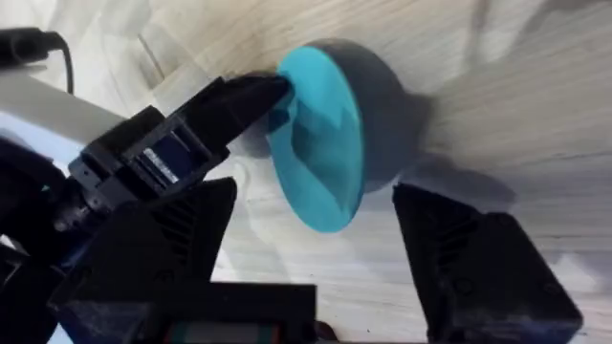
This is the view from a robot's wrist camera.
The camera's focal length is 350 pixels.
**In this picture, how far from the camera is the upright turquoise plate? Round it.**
8 in

